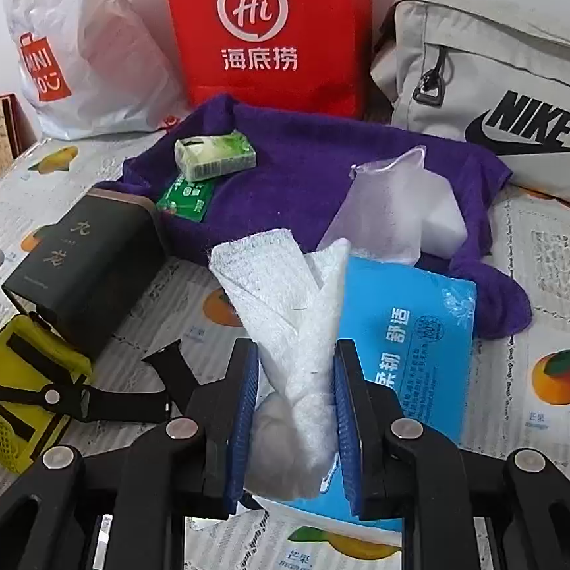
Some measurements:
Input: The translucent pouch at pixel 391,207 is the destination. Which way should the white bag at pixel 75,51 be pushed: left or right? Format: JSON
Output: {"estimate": "right"}
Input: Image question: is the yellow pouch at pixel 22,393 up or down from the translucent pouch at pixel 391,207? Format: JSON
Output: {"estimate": "down"}
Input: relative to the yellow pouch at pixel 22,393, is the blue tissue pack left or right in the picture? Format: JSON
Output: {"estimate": "right"}
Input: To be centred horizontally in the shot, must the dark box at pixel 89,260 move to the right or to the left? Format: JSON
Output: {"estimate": "right"}
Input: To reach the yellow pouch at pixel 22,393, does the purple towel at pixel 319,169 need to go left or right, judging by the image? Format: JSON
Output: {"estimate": "left"}
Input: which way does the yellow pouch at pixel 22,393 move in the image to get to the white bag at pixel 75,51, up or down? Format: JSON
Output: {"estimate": "up"}
